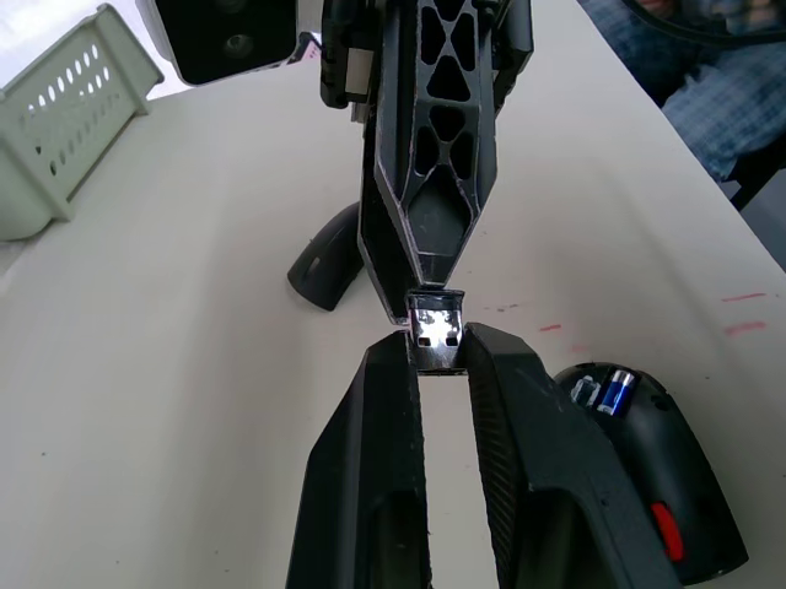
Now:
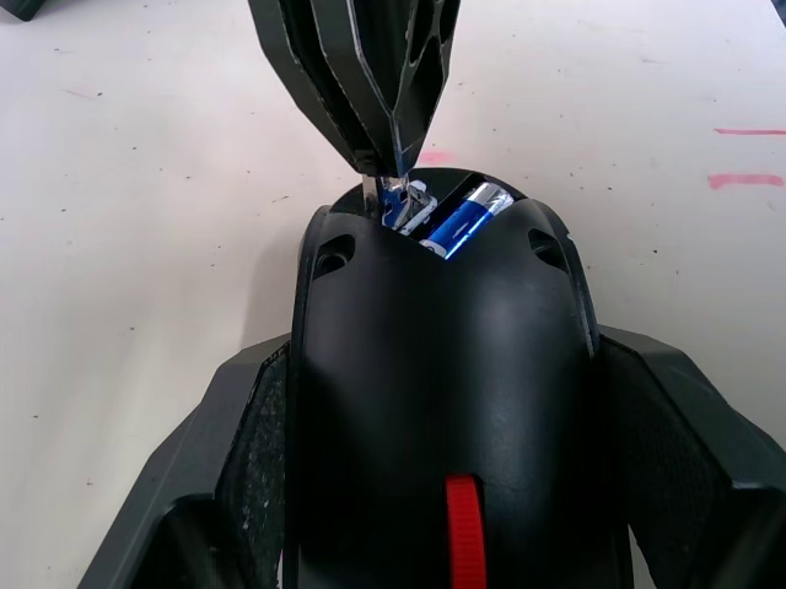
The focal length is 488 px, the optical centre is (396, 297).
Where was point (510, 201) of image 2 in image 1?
[632, 377]
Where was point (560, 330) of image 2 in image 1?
[672, 438]
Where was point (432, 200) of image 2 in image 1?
[597, 384]
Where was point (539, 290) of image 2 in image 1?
[658, 422]
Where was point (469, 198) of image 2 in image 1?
[613, 379]
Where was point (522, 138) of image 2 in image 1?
[618, 328]
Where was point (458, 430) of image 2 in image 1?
[645, 485]
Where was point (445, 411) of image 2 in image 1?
[637, 479]
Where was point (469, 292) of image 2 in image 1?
[630, 429]
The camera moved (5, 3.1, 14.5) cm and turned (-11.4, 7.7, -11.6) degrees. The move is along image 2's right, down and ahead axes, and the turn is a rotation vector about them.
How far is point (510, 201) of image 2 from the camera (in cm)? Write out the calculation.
Match in image 1: (632, 377)
Lens distortion: small
With the camera's turn undone = (632, 377) rotated by (11.4, -7.7, 11.6) degrees = (542, 314)
Shift in y = 314 − 201 = 113 px
Pixels from centre = 314 − 297 = 17 px
Depth = (focal length × move down − pixels from centre × move ahead) ÷ shift = (488 × 3.1 − 17 × 14.5) ÷ 113 = (1512.8 − 246.5) ÷ 113 = 1266.3 ÷ 113 = 11.2 cm
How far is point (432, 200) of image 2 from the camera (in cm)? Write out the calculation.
Match in image 1: (597, 384)
Lens distortion: small
With the camera's turn undone = (597, 384) rotated by (11.4, -7.7, 11.6) degrees = (510, 315)
Shift in y = 315 − 200 = 115 px
Pixels from centre = 315 − 297 = 18 px
Depth = (focal length × move down − pixels from centre × move ahead) ÷ shift = (488 × 3.1 − 18 × 14.5) ÷ 115 = (1512.8 − 261) ÷ 115 = 1251.8 ÷ 115 = 10.9 cm
